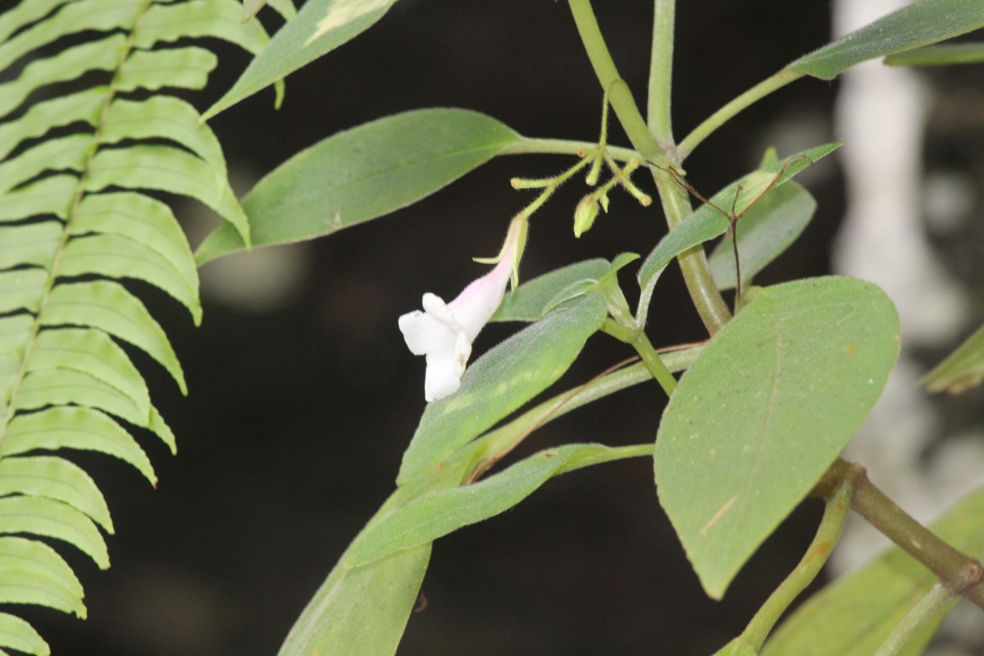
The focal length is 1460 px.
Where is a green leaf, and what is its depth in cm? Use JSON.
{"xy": [364, 176], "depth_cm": 24.4}
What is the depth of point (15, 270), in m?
0.259
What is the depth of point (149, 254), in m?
0.250
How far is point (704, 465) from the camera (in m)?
0.166
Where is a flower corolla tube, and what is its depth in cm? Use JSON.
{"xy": [458, 321], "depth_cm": 20.6}
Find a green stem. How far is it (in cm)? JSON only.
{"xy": [803, 568], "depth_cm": 20.0}
